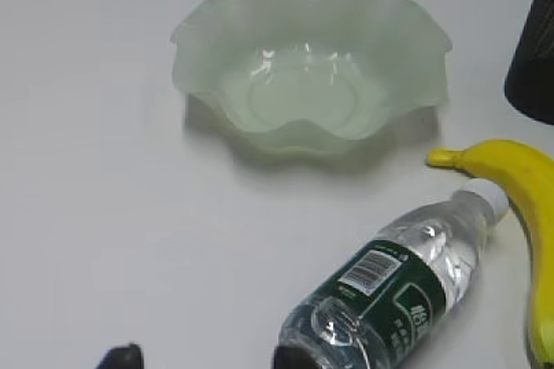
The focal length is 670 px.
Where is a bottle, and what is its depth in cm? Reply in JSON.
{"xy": [364, 320], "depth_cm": 34.6}
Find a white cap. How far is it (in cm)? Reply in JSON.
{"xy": [486, 189], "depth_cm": 44.6}
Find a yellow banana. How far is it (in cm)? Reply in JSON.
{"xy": [543, 194], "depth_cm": 42.9}
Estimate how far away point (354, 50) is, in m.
0.582
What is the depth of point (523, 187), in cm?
44.4
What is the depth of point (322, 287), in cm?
37.4
